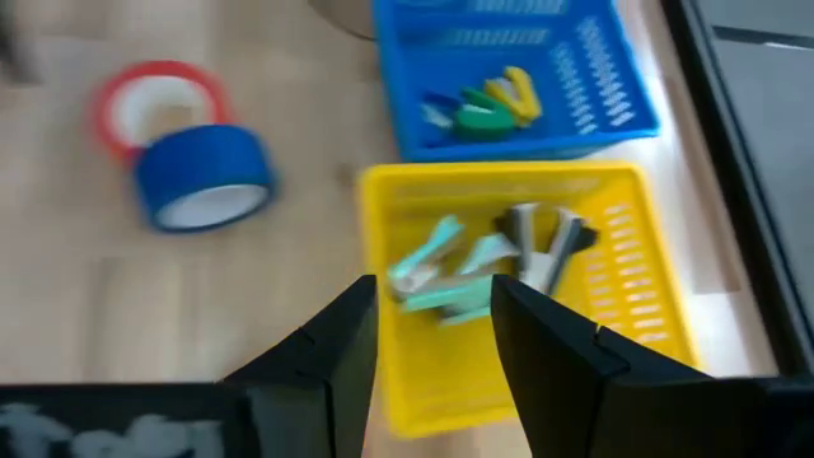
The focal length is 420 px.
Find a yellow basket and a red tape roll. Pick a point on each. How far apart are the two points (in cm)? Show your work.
Yellow basket: pixel (448, 395), depth ≈ 21.9 cm
Red tape roll: pixel (154, 83), depth ≈ 21.7 cm
Gap across the image ≈ 22.6 cm
Depth gap = 21.9 − 21.7 = 0.2 cm
Total distance = √(gap across the image² + depth gap²) = √(22.6² + 0.2²) = 22.6 cm
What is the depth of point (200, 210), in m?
0.20
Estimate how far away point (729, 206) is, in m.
0.30
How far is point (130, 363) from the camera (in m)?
0.19
